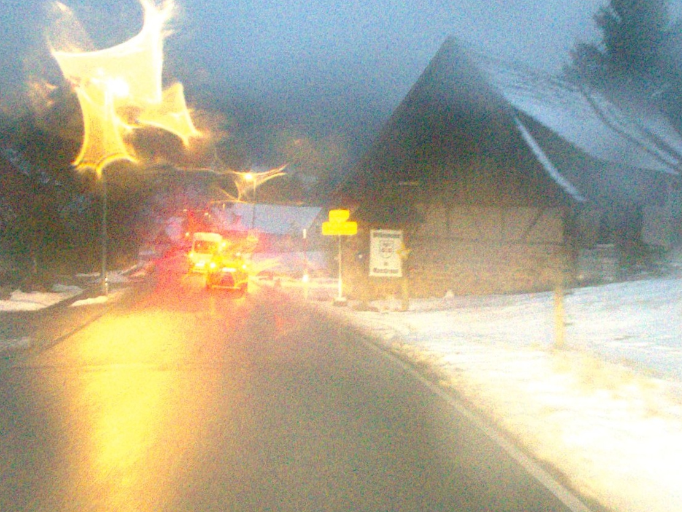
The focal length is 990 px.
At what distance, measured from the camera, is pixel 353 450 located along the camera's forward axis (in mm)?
7866

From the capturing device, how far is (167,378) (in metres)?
12.0

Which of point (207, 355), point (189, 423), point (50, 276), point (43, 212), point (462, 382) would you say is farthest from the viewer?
point (50, 276)

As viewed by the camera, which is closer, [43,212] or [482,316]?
[482,316]

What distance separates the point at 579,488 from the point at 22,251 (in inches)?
1433

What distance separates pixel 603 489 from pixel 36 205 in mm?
32346

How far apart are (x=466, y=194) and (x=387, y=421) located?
2481 centimetres

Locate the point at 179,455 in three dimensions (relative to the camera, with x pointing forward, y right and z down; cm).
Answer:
(753, -122, 143)

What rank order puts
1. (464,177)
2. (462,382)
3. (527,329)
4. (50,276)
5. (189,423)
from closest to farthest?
1. (189,423)
2. (462,382)
3. (527,329)
4. (464,177)
5. (50,276)

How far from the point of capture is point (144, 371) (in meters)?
13.0

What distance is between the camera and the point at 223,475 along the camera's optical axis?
706 cm

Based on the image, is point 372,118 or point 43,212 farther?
point 43,212

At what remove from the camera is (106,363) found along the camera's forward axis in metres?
14.1

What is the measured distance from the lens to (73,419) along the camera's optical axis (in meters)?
9.22

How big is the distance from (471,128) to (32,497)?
28.4 meters

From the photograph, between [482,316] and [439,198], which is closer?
[482,316]

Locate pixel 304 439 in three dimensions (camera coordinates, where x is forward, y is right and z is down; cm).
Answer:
(838, -31, 147)

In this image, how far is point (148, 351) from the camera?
1589cm

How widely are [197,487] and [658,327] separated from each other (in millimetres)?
12237

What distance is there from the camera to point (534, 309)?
22176 millimetres

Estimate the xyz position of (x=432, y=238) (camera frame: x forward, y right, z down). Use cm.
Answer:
(3423, 316, -58)

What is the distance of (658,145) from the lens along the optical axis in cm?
4851

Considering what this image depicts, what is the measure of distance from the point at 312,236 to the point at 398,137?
5945 millimetres
